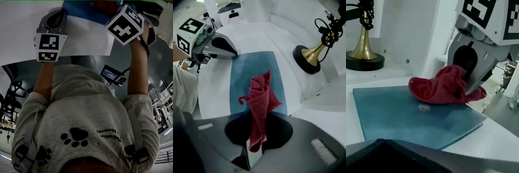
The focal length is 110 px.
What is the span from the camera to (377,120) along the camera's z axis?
12.4 cm

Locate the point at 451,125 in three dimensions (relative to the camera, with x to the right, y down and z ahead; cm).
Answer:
(3.0, 5.7, 17.4)

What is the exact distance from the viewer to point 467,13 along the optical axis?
6.16 inches

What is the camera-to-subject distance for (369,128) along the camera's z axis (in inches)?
4.31

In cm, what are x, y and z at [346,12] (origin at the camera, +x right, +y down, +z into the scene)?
(-19.3, -19.4, 19.3)

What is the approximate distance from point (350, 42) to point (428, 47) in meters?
0.261

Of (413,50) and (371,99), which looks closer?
(371,99)

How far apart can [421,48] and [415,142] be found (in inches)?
10.03

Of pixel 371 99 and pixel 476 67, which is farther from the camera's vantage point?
pixel 476 67

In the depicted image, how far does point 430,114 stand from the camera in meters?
0.180

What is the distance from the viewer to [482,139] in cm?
17.4

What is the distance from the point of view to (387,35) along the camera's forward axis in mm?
370

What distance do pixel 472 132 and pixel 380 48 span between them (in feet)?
1.327

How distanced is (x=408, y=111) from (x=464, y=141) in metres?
0.088

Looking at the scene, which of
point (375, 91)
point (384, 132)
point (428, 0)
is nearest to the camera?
point (384, 132)

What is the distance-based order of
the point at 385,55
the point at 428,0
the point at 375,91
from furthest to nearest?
the point at 385,55
the point at 428,0
the point at 375,91

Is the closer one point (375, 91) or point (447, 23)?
point (375, 91)

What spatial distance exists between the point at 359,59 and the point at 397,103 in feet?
0.525

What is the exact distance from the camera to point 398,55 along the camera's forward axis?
0.360 meters

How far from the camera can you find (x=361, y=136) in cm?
10.0

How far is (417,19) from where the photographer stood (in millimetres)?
298

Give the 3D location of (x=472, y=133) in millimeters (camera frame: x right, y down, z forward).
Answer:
(64, 70, 178)

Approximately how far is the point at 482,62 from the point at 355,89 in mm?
215
